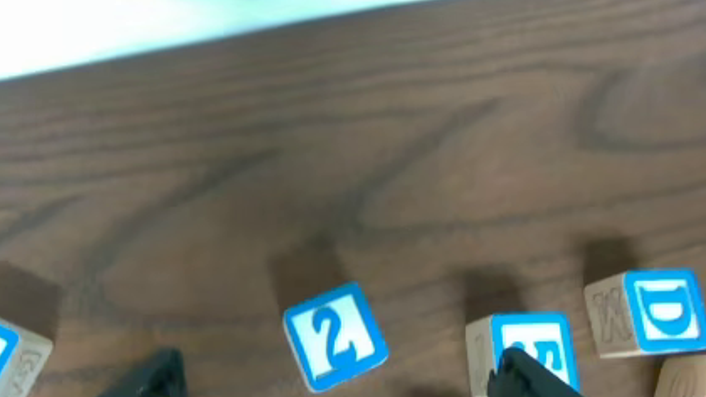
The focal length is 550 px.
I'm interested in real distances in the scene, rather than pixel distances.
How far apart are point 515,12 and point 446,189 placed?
11.4 cm

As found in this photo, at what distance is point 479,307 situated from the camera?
0.773ft

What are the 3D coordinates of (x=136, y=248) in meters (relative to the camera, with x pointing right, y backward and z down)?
(-0.090, -0.224, 0.021)

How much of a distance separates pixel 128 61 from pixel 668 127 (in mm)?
271

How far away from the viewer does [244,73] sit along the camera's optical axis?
10.23 inches

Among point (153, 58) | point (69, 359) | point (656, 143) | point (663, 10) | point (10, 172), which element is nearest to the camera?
point (69, 359)

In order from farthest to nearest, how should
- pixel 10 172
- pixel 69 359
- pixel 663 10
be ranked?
pixel 663 10 > pixel 10 172 > pixel 69 359

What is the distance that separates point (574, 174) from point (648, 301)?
7.3 centimetres

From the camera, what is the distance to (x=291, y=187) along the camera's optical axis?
0.796ft

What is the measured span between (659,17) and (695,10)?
0.025 metres

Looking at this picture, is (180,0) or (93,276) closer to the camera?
(93,276)

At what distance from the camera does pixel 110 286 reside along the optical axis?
0.714 ft

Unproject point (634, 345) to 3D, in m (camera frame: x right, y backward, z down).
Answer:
(0.106, -0.209, 0.055)

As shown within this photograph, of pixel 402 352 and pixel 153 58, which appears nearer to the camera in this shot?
pixel 402 352

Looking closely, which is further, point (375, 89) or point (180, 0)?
point (375, 89)

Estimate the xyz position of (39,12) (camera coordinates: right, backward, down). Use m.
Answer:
(-0.129, -0.218, -0.077)

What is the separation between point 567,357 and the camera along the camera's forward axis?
7.96 inches

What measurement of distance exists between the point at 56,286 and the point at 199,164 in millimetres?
76

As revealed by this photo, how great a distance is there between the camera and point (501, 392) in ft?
0.284

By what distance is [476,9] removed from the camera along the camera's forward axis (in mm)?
293

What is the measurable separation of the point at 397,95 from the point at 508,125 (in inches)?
2.22

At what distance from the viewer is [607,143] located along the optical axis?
0.898 feet

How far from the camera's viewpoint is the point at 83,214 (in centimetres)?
22.6
